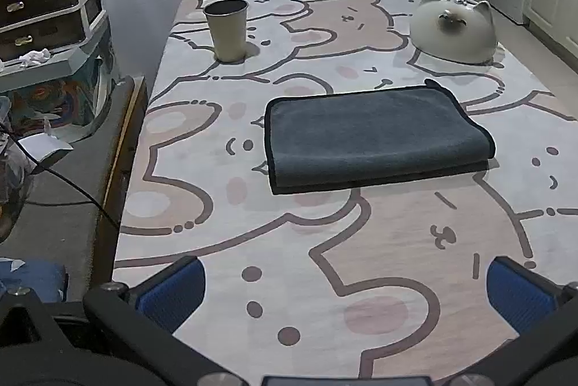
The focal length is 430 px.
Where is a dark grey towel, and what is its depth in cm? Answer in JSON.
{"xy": [335, 141], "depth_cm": 58.2}
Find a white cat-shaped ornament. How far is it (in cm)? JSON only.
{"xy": [453, 27], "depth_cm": 75.6}
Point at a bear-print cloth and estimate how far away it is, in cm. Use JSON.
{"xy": [367, 281], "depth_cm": 43.4}
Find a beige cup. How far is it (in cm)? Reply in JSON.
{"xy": [227, 16], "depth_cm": 71.3}
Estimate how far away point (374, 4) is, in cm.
101.8
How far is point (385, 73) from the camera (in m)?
0.751
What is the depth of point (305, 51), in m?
0.812
